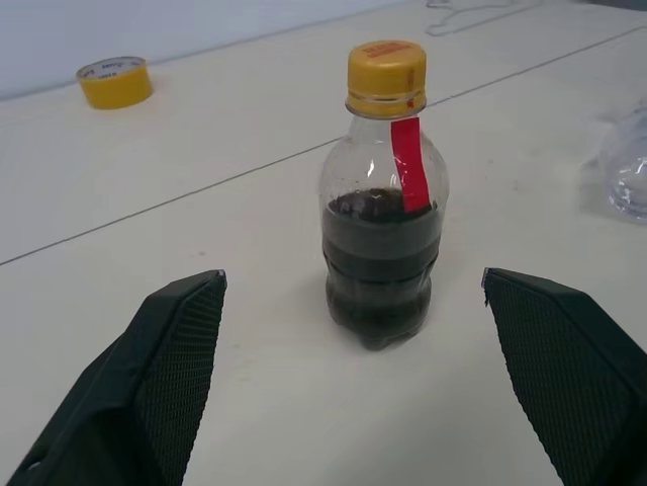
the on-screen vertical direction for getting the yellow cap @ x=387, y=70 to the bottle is down
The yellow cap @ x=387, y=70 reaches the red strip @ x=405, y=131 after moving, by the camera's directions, 9 mm right, 16 mm down and 15 mm forward.
